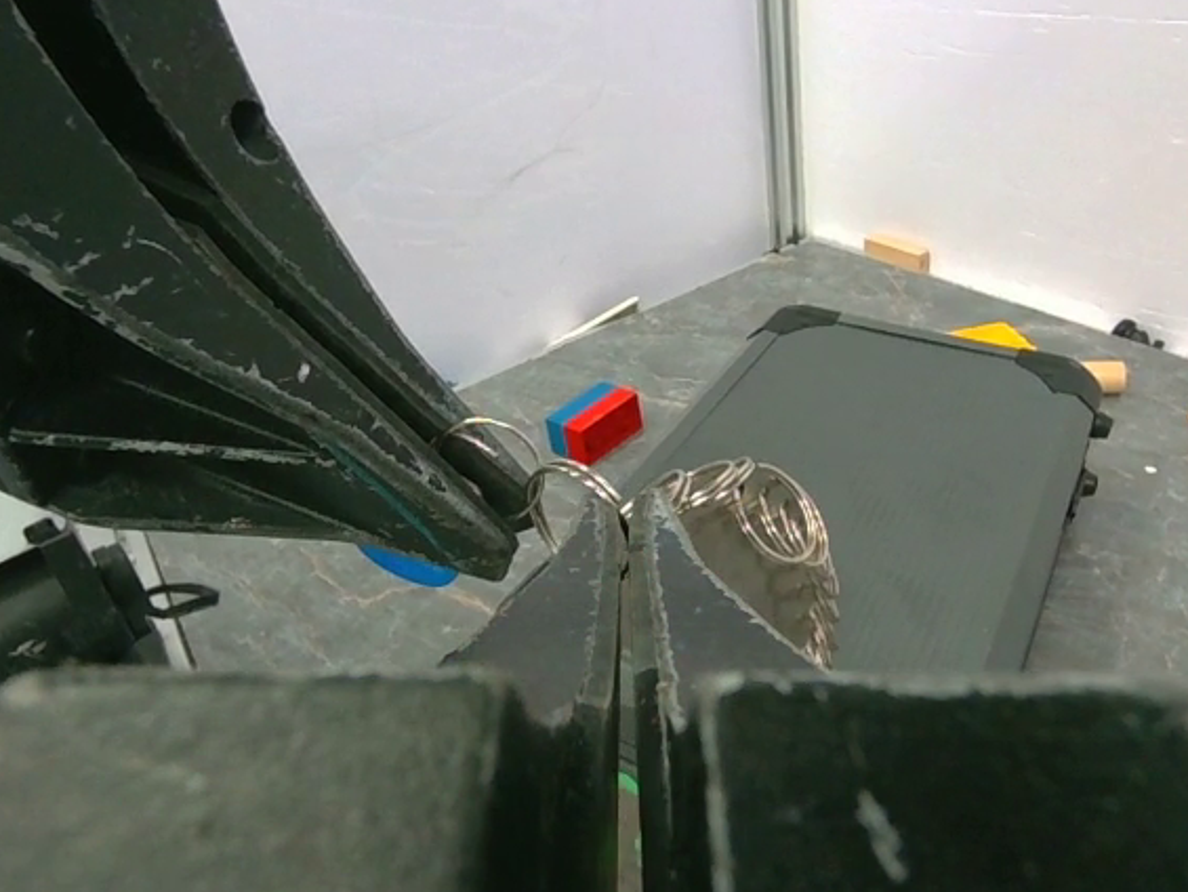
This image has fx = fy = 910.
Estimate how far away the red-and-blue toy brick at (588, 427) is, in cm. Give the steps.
Actual size ≈ 7.5 cm
Opposite edges: (553, 451), (635, 396)
Size in the image = √((635 - 553)² + (451 - 396)²) = 99 px
Distance from the camera = focal length · actual size / size in the image = 910 · 7.5 / 99 = 68.9 cm
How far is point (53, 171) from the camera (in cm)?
10.4
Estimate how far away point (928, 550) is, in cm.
40.7
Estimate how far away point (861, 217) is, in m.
0.967
